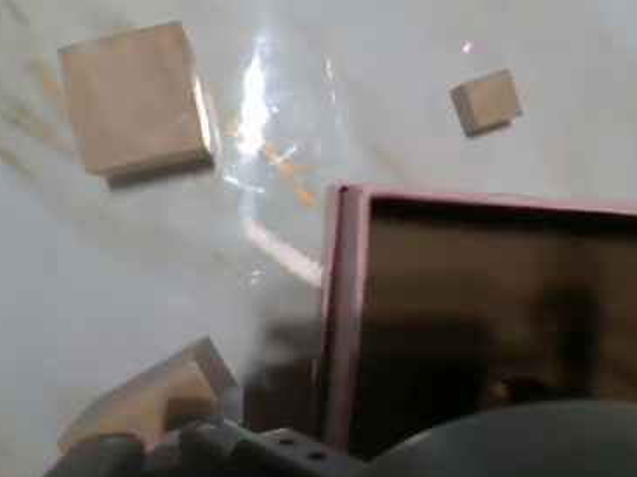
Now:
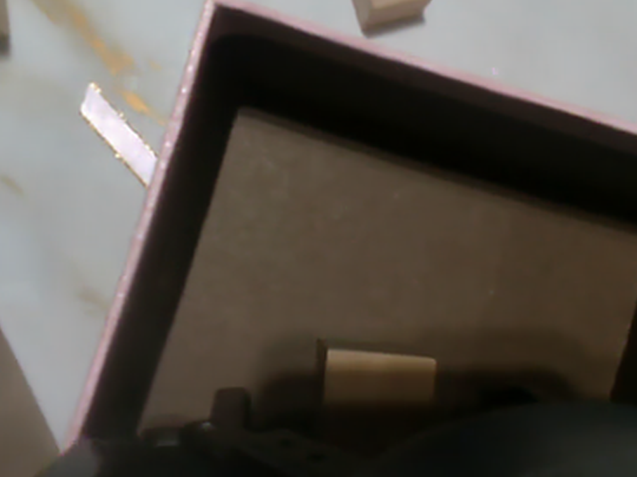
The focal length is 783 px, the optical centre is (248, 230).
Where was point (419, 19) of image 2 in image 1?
[508, 125]
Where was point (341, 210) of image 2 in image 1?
[459, 266]
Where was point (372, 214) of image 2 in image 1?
[481, 266]
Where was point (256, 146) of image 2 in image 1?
[396, 224]
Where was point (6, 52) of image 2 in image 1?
[211, 168]
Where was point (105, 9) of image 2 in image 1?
[279, 132]
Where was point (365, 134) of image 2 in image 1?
[474, 212]
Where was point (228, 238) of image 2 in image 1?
[381, 290]
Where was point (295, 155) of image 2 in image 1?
[425, 229]
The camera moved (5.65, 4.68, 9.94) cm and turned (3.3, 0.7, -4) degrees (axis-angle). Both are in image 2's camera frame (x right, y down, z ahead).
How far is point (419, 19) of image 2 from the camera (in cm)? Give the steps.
Same point in image 1: (508, 125)
Lens distortion: small
With the camera's turn undone = (508, 125) rotated by (-3.3, -0.7, 4) degrees = (501, 189)
Shift in y = 189 - 19 = 170 px
Pixels from centre = 189 - 230 = -41 px
Depth = (focal length * move down - pixels from centre * move ahead) / shift = (783 * 4.68 - (-41) * 9.94) / 170 = (3664.44 - (-407.54)) / 170 = 4071.98 / 170 = 24.0 cm
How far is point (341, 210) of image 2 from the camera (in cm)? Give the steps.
Same point in image 1: (459, 266)
Lens distortion: small
With the camera's turn undone = (459, 266) rotated by (-3.3, -0.7, 4) degrees = (445, 325)
Shift in y = 325 - 210 = 115 px
Pixels from centre = 325 - 230 = 95 px
Depth = (focal length * move down - pixels from centre * move ahead) / shift = (783 * 4.68 - 95 * 9.94) / 115 = (3664.44 - 944.3) / 115 = 2720.14 / 115 = 23.7 cm
